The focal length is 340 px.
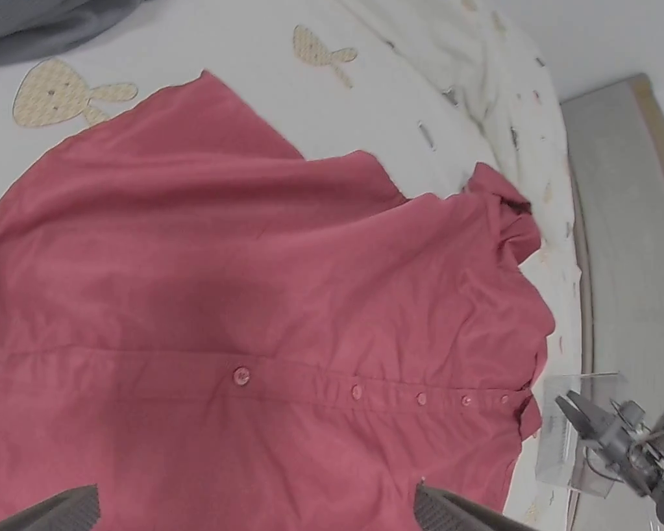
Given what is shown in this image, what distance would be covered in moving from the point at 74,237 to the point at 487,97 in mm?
603

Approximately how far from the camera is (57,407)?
0.127m

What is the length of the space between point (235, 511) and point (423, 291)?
272 mm

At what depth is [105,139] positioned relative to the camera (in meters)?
0.170

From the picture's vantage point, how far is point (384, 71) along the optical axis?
42.4 cm

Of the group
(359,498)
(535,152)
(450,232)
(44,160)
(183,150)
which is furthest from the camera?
(535,152)

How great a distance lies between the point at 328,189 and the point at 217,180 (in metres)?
0.086

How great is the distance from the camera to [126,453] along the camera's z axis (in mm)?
143

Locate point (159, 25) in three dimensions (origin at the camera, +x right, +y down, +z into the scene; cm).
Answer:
(-12.6, -20.5, 22.8)

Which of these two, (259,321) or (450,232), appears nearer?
(259,321)

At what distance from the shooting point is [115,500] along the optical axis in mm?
130

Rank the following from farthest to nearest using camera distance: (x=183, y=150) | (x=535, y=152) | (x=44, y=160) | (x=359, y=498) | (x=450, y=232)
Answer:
(x=535, y=152) > (x=450, y=232) > (x=359, y=498) > (x=183, y=150) > (x=44, y=160)

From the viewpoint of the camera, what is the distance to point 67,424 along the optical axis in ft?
0.418

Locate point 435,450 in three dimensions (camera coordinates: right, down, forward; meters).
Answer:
(0.111, 0.178, 0.306)

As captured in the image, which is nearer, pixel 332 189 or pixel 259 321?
pixel 259 321

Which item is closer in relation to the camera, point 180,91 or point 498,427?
point 180,91

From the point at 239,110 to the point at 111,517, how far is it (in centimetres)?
27.9

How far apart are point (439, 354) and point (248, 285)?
0.241 meters

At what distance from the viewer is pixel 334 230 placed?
0.857ft

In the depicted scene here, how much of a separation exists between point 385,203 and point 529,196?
1.507 ft

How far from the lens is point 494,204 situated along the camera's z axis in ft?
1.421

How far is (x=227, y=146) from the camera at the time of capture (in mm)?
215

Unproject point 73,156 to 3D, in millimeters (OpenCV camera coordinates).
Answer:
(-142, -69, 155)
